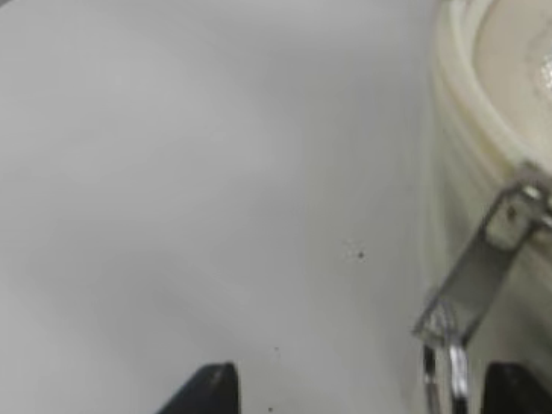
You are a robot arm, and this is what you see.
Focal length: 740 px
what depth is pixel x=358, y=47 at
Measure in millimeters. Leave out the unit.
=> 314
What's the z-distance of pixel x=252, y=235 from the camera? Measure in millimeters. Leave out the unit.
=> 263
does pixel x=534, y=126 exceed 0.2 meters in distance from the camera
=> Nope.
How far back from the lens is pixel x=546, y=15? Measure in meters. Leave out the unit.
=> 0.116
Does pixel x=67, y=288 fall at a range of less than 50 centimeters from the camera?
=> Yep.
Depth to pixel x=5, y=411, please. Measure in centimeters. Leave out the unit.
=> 23.6
